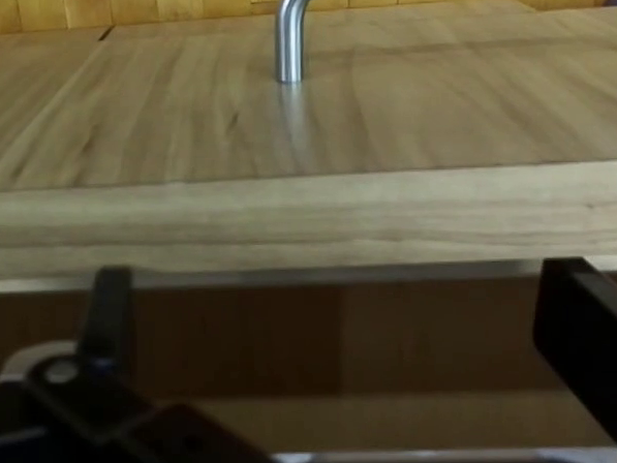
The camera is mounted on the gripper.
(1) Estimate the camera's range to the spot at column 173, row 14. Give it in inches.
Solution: 35.8 in
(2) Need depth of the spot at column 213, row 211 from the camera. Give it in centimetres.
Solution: 14.8 cm
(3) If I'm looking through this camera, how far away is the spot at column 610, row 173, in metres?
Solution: 0.151 m
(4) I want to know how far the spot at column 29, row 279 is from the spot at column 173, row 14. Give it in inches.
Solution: 32.0 in
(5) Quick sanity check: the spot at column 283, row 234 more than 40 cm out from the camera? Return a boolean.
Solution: false
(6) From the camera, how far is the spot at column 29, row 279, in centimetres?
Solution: 15.3 cm
